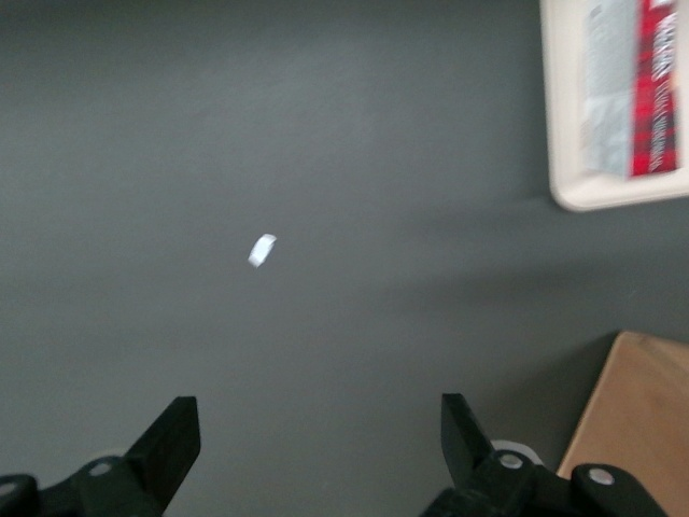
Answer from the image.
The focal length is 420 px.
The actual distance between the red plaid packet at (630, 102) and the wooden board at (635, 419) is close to 0.315 m.
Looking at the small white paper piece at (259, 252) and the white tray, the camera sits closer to the white tray.
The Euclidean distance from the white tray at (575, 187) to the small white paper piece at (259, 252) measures 0.373 m.
